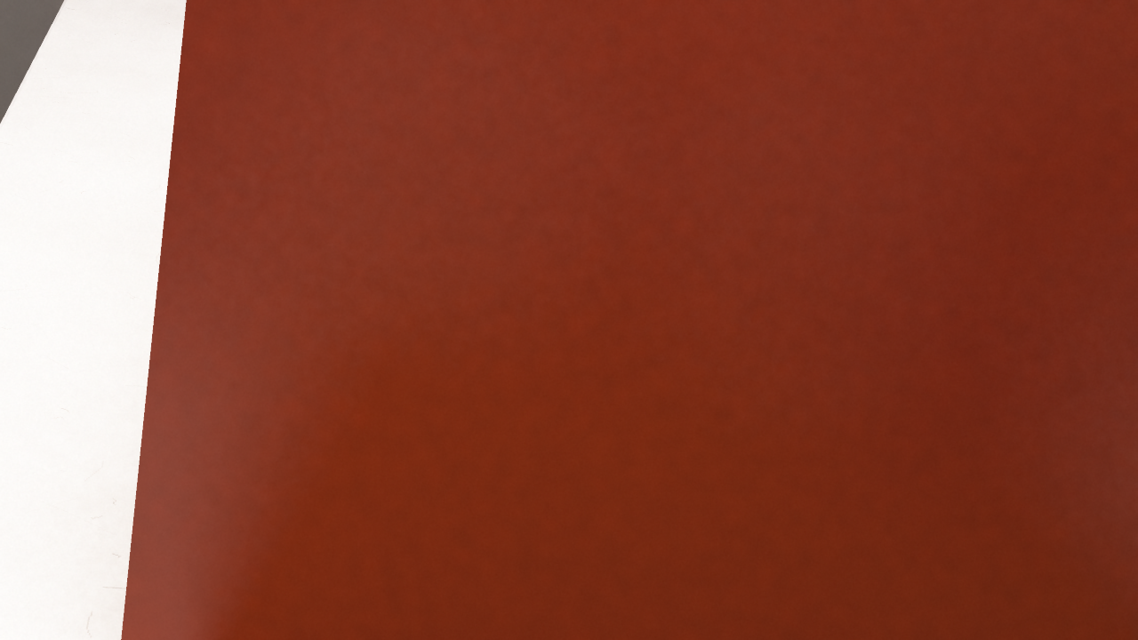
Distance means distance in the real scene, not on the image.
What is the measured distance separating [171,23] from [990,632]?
54.8 centimetres

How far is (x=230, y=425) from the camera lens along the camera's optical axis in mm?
262

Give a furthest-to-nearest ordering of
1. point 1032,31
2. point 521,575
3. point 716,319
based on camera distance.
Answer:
point 521,575
point 716,319
point 1032,31

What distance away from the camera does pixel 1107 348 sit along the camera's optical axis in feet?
0.831

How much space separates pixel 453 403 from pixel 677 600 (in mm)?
61

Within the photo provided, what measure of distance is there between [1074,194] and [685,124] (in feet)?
0.221

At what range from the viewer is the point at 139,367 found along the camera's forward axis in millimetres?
404

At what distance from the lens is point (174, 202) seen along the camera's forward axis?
243 mm

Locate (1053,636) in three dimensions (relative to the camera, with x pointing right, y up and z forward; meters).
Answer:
(0.096, -0.063, 0.281)

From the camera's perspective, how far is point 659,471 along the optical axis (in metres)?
0.265

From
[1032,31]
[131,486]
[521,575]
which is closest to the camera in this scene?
[1032,31]

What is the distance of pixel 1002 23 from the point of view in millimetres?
229

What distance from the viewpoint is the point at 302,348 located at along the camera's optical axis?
10.04 inches

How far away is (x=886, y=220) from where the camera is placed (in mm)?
243

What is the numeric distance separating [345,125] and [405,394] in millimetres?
51

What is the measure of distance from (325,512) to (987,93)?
0.142m

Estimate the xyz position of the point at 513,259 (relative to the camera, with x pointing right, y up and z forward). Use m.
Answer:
(-0.010, 0.011, 0.247)

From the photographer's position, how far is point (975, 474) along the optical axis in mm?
265

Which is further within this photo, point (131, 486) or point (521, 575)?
point (131, 486)

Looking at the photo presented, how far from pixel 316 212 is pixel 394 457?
5.0 cm

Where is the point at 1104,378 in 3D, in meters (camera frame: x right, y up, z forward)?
(0.097, -0.010, 0.256)

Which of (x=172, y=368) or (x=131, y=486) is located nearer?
(x=172, y=368)

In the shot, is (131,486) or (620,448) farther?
(131,486)
